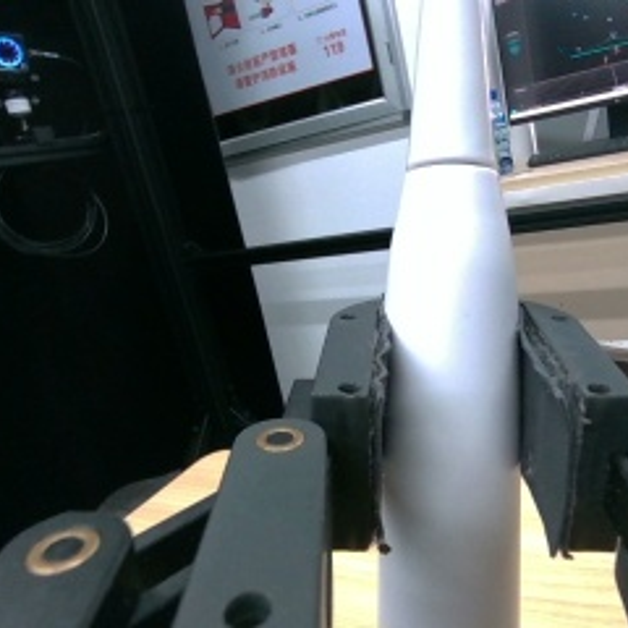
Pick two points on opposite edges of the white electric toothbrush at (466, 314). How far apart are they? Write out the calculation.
True size ≈ 2.4 cm
Endpoints: (385, 314), (516, 314)
Apparent size = 516 − 385 = 131 px
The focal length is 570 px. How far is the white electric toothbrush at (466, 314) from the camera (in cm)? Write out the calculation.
Distance = focal length × true size ÷ apparent size = 570 × 2.4 ÷ 131 = 10.4 cm
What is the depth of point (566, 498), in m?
0.077
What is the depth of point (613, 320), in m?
1.317
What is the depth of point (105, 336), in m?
1.312
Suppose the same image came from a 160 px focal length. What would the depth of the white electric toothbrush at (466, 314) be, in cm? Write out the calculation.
Distance = focal length × true size ÷ apparent size = 160 × 2.4 ÷ 131 = 2.9 cm
